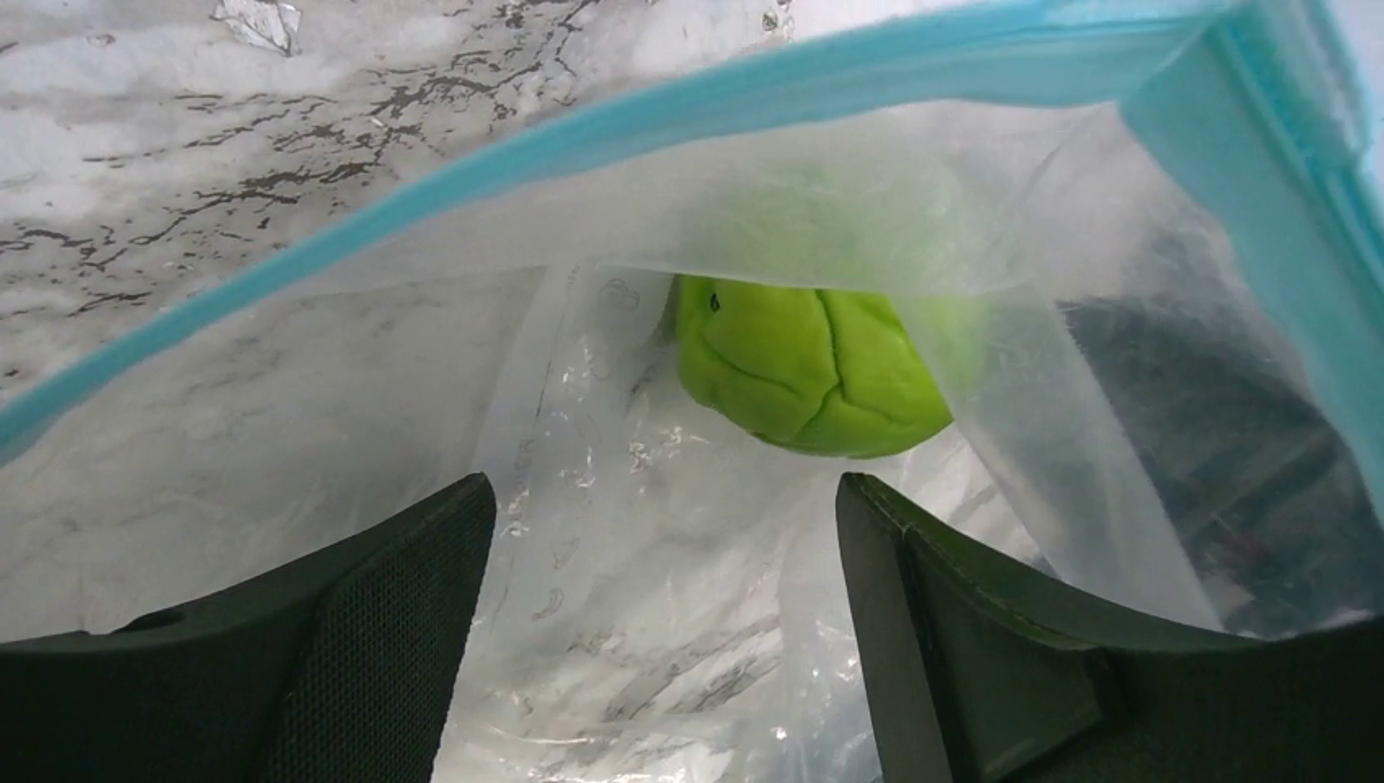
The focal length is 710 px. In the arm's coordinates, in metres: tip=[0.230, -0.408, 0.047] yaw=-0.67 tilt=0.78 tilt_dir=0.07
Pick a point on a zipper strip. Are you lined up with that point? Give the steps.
Zipper strip: pixel (541, 155)
Where the gripper would land if lowered straight down: (585, 433)
Error right in the image ≈ -0.007 m
Error up in the image ≈ 0.066 m
Image right, in the arm's axes = (cos(yaw), sin(yaw)) = (cos(-0.67), sin(-0.67)) = (0.784, -0.621)
Image up, in the arm's axes = (-sin(yaw), cos(yaw)) = (0.621, 0.784)
Move = error right × image right + error up × image up = -0.007 × (0.784, -0.621) + 0.066 × (0.621, 0.784) = (0.035, 0.056) m
Goal = tip + move = (0.230, -0.408) + (0.035, 0.056) = (0.265, -0.352) m
Length of the move = √(0.035² + 0.056²) = 0.066 m
Lined up (within 0.02 m)? 0.066 ≥ 0.02, so no
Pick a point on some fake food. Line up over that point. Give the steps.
Fake food: pixel (807, 367)
Where the gripper would land if lowered straight down: (585, 433)
Error right in the image ≈ 0.029 m
Error up in the image ≈ 0.024 m
Image right, in the arm's axes = (cos(yaw), sin(yaw)) = (cos(-0.67), sin(-0.67)) = (0.784, -0.621)
Image up, in the arm's axes = (-sin(yaw), cos(yaw)) = (0.621, 0.784)
Move = error right × image right + error up × image up = 0.029 × (0.784, -0.621) + 0.024 × (0.621, 0.784) = (0.038, 0.001) m
Goal = tip + move = (0.230, -0.408) + (0.038, 0.001) = (0.268, -0.407) m
Length of the move = √(0.038² + 0.001²) = 0.038 m
Lined up before the move (within 0.02 m)? 0.038 ≥ 0.02, so no
